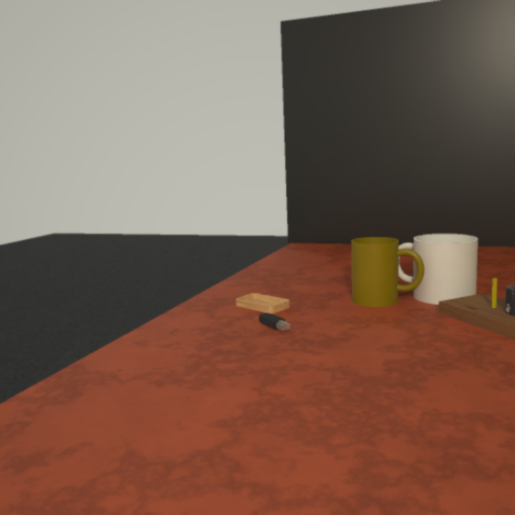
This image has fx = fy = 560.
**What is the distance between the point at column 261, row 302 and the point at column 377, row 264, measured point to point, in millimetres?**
181

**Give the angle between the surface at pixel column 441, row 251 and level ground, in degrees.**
90

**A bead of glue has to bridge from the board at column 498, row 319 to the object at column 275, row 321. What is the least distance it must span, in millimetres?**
210

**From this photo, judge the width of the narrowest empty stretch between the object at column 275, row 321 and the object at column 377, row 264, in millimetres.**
143

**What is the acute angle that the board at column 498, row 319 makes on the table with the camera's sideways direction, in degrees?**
67

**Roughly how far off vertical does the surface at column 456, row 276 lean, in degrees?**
0

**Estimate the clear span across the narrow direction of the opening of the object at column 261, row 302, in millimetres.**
38

